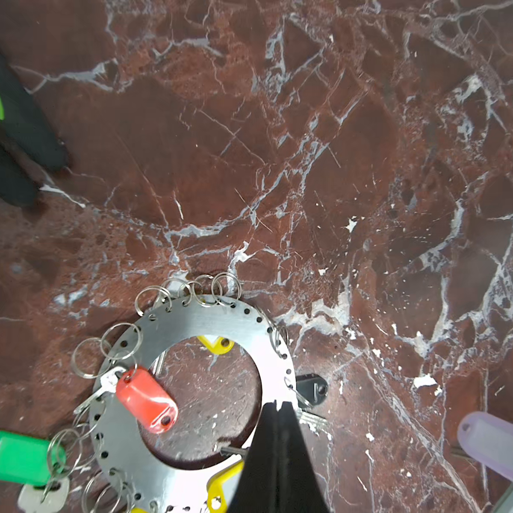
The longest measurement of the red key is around 48 millimeters.
